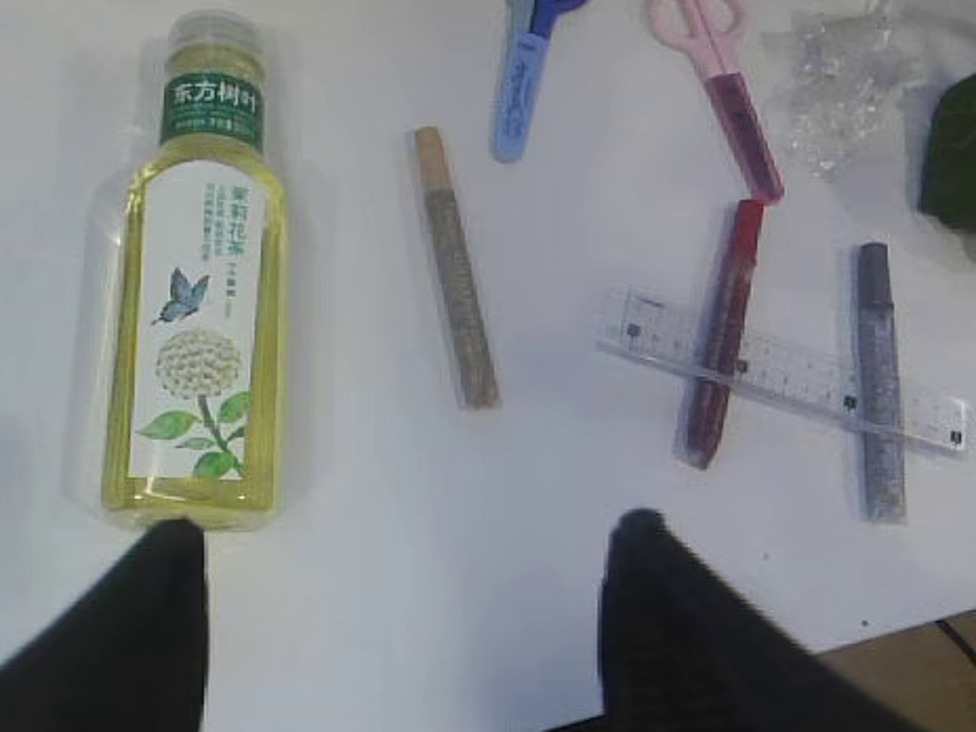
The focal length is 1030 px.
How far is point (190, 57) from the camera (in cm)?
40.9
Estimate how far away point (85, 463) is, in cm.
39.6
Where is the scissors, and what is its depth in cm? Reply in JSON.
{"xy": [535, 9], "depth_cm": 49.7}
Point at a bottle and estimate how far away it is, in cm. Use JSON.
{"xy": [198, 383], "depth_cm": 35.2}
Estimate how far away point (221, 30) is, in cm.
41.3
